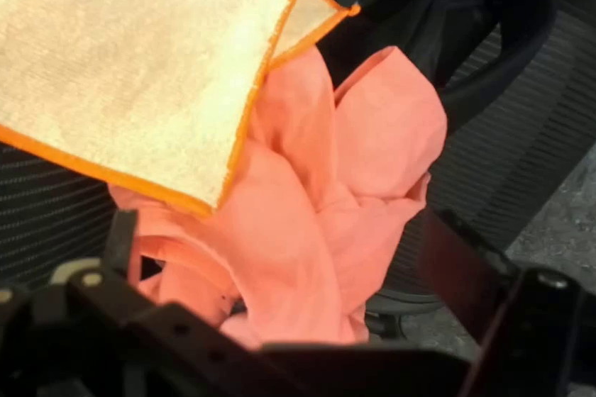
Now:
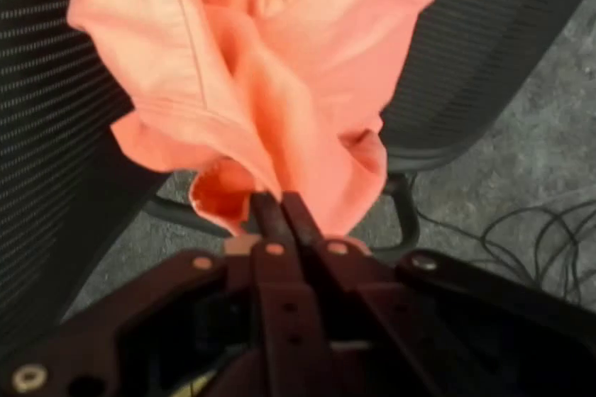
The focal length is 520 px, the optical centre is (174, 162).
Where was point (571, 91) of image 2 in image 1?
[562, 239]
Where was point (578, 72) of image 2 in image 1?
[568, 223]
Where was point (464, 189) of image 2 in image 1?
[454, 322]
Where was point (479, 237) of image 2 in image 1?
hidden
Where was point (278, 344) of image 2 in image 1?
on the gripper
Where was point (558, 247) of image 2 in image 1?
hidden
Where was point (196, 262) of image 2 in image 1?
on the gripper
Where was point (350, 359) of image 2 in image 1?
on the gripper
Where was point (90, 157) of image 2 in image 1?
hidden
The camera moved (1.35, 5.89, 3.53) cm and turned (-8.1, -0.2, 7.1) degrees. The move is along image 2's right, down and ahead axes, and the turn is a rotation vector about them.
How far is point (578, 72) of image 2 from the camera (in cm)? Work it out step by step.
In image 1: (568, 223)
Lens distortion: small
Without the rotation = (568, 223) rotated by (8.1, 0.2, -7.1) degrees = (571, 100)
Disparity in y = 100 - 72 = 28 px
Pixels from centre = 100 - 162 = -62 px
Depth = (focal length * move down - pixels from centre * move ahead) / disparity = (520 * 5.89 - (-62) * 3.53) / 28 = (3062.8 - (-218.86)) / 28 = 3281.66 / 28 = 117.2 cm
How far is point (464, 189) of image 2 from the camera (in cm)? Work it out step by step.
In image 1: (454, 322)
Lens distortion: small
Without the rotation = (454, 322) rotated by (8.1, 0.2, -7.1) degrees = (461, 210)
Disparity in y = 210 - 189 = 21 px
Pixels from centre = 210 - 162 = 48 px
Depth = (focal length * move down - pixels from centre * move ahead) / disparity = (520 * 5.89 - 48 * 3.53) / 21 = (3062.8 - 169.44) / 21 = 2893.36 / 21 = 137.8 cm
